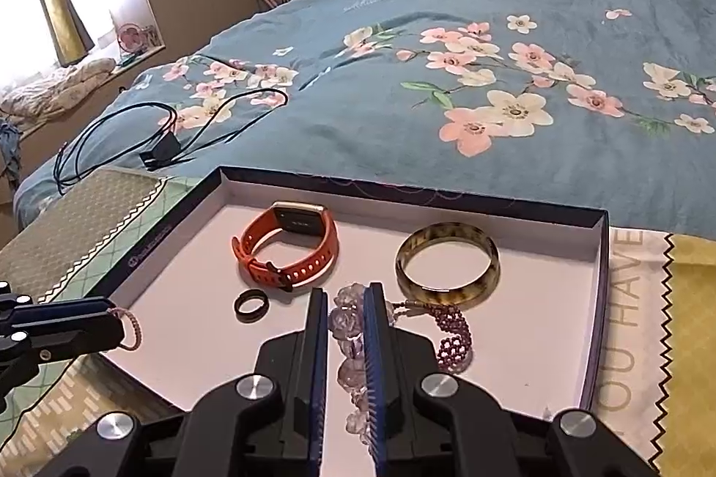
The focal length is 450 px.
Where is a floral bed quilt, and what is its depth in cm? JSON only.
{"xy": [581, 61], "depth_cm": 66.3}
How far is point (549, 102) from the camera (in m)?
0.53
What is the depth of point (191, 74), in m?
1.06
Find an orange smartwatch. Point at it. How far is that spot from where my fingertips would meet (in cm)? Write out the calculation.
Where the fingertips would meet: pixel (345, 315), depth ≈ 12.9 cm
Orange smartwatch: pixel (284, 217), depth ≈ 31.7 cm
Ahead = object depth - fingertip depth = 31.7 - 12.9 = 18.8 cm
Right of the fingertips ≈ -4.1 cm
Down from the fingertips ≈ -1.8 cm
Distance = sqrt(ahead^2 + right^2 + down^2) = sqrt(18.8^2 + (-4.1)^2 + (-1.8)^2) = 19.3 cm
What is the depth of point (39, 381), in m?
0.25
